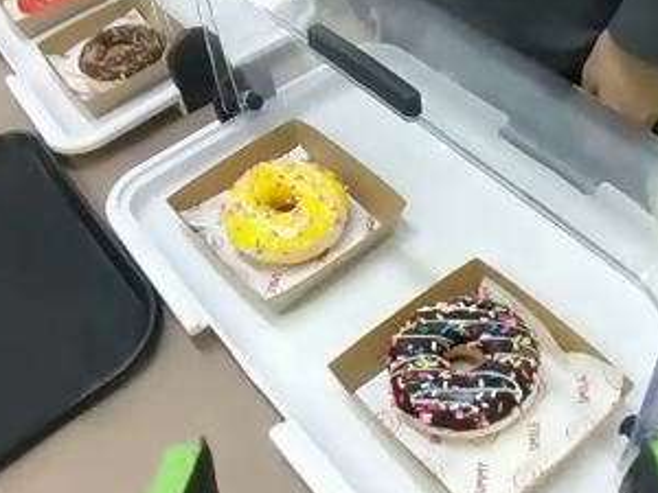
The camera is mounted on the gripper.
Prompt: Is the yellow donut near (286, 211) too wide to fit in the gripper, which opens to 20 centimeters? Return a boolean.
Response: False

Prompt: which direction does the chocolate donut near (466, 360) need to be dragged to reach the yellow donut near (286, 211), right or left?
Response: Left.

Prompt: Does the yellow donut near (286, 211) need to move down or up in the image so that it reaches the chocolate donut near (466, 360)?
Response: Down.

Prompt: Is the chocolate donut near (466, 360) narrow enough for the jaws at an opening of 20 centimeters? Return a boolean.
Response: True

